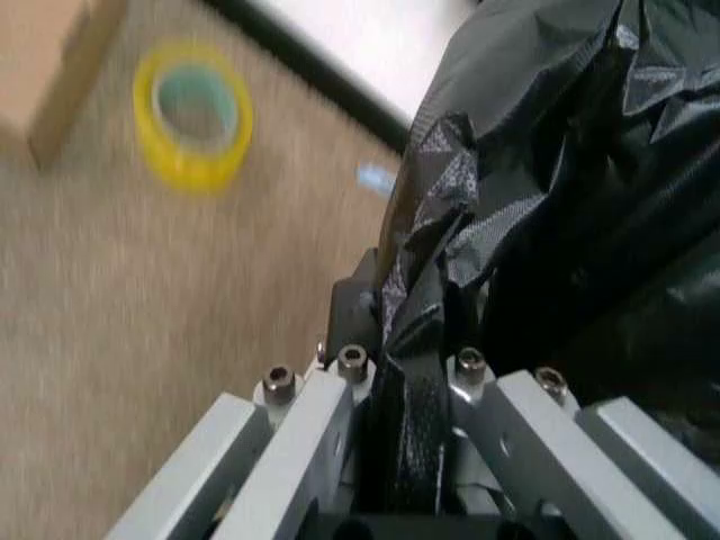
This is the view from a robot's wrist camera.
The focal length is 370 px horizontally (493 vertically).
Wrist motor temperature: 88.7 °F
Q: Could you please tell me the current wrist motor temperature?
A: It's 88.7 °F.
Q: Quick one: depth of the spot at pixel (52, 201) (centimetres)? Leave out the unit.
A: 33.6
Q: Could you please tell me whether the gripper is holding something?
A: Yes, the gripper is holding some black plastic material.
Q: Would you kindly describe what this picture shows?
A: A gripper with light grey fingers grasps shiny, crumpled black plastic above a brown surface, with a roll of yellow tape and part of a cardboard box nearby.
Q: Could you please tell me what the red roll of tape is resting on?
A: The tape is yellow, not red; it's on a brown surface.
